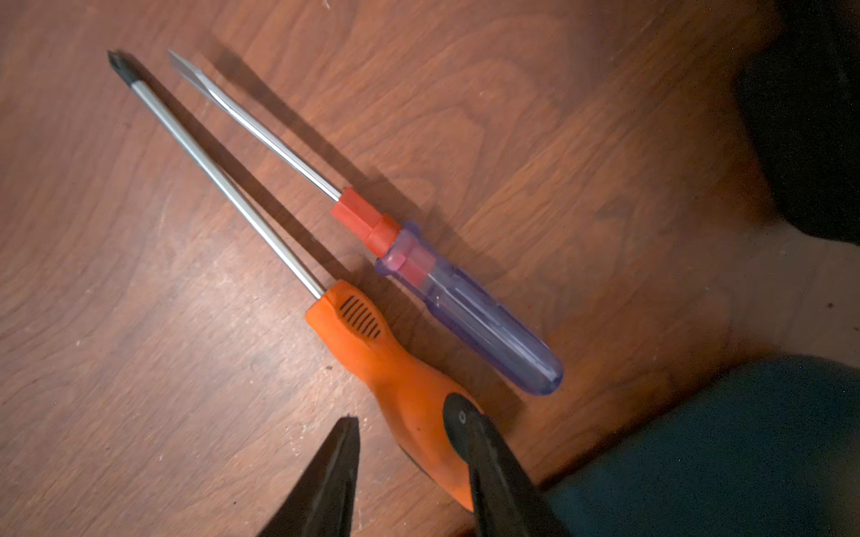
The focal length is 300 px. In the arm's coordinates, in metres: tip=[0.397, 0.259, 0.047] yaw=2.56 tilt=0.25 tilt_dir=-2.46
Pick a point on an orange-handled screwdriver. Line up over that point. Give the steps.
Orange-handled screwdriver: at (410, 388)
Spot straight below the gripper: (419, 419)
Gap right in the image ≈ -0.003 m
Gap up in the image ≈ 0.008 m
Image right, in the arm's axes = (cos(yaw), sin(yaw)) = (cos(2.56), sin(2.56)) = (-0.836, 0.549)
Image up, in the arm's axes = (-sin(yaw), cos(yaw)) = (-0.549, -0.836)
Move = gap right × image right + gap up × image up = -0.003 × (-0.836, 0.549) + 0.008 × (-0.549, -0.836) = (-0.002, -0.008) m
Target = tip + move = (0.397, 0.259) + (-0.002, -0.008) = (0.395, 0.251) m
Length of the move = √((-0.002)² + (-0.008)²) = 0.008 m
Lined up to begin with (within 0.02 m)? 0.008 < 0.02, so yes
